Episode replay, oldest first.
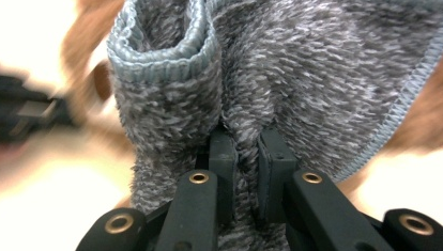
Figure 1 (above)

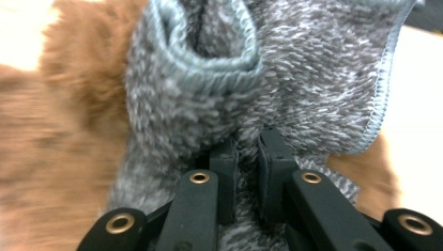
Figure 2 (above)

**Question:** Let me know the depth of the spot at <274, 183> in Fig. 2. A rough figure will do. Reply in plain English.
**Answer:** The photo places the spot at <274, 183> in Fig. 2 at a depth of 79 millimeters.

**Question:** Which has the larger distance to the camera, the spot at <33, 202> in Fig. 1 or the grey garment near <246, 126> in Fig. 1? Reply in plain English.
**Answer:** Comparing the grey garment near <246, 126> in Fig. 1 and the spot at <33, 202> in Fig. 1, the more distant object is the spot at <33, 202> in Fig. 1.

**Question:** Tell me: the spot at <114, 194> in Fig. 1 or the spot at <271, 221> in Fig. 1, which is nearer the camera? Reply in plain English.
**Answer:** Looking at the spot at <114, 194> in Fig. 1 and the spot at <271, 221> in Fig. 1, what sits nearer the lens is the spot at <271, 221> in Fig. 1.

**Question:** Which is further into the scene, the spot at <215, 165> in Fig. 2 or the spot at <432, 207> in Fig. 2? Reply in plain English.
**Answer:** For the spot at <215, 165> in Fig. 2 versus the spot at <432, 207> in Fig. 2, the deeper object is the spot at <432, 207> in Fig. 2.

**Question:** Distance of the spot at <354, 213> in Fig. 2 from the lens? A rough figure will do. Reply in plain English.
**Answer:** The spot at <354, 213> in Fig. 2 appears at a camera distance of 57 millimeters.

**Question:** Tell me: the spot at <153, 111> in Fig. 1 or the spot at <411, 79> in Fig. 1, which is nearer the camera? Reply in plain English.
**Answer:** Of the spot at <411, 79> in Fig. 1 and the spot at <153, 111> in Fig. 1, the one nearer the lens is the spot at <153, 111> in Fig. 1.

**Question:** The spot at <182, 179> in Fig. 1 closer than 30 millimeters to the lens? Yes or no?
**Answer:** No

